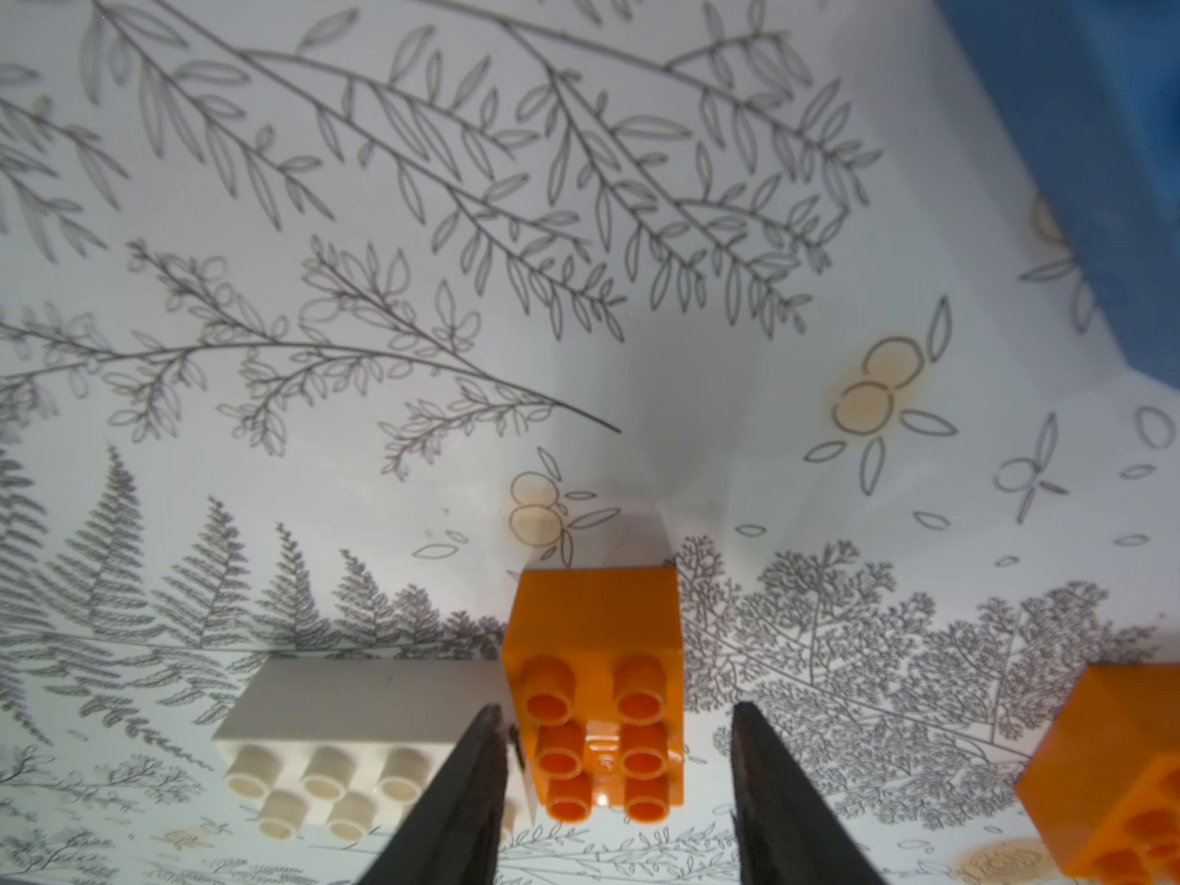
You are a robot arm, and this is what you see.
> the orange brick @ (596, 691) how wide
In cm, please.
3.0
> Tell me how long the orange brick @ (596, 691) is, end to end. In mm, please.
46
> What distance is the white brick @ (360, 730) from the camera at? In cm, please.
10.3
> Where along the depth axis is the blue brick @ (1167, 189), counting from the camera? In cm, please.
5.1
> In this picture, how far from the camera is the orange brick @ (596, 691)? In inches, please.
3.5
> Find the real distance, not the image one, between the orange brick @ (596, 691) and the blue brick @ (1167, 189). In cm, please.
9.6
